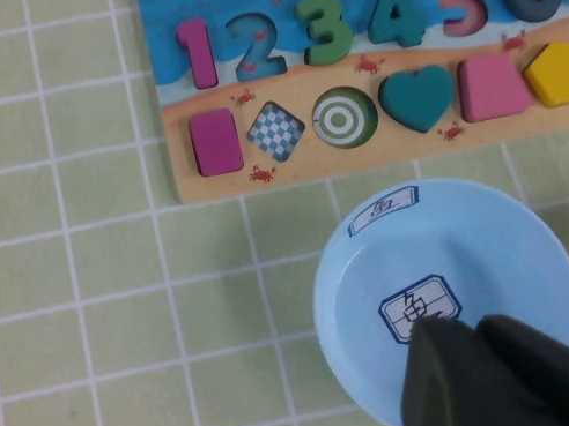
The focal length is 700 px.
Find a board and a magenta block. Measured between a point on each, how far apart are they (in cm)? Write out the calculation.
Board: pixel (312, 57), depth ≈ 39.2 cm
Magenta block: pixel (213, 128), depth ≈ 38.3 cm
Gap in the image plane ≈ 6.9 cm
Depth gap = 39.2 − 38.3 = 0.9 cm
Straight-line distance = √(gap in the image plane² + depth gap²) = √(6.9² + 0.9²) = 7.0 cm
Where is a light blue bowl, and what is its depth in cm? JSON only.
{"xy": [446, 247], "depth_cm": 36.8}
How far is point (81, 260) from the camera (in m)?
0.38
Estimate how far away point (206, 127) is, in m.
0.38
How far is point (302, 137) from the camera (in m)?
0.39
